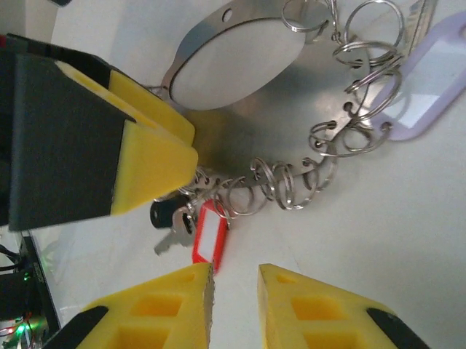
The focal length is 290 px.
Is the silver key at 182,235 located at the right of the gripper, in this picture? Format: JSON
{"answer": false}

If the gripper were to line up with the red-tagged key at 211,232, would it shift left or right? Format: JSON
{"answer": "left"}

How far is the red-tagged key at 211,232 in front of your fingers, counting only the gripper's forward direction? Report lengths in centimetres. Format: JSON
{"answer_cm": 6.3}

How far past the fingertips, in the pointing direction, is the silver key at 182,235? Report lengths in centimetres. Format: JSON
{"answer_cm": 8.3}

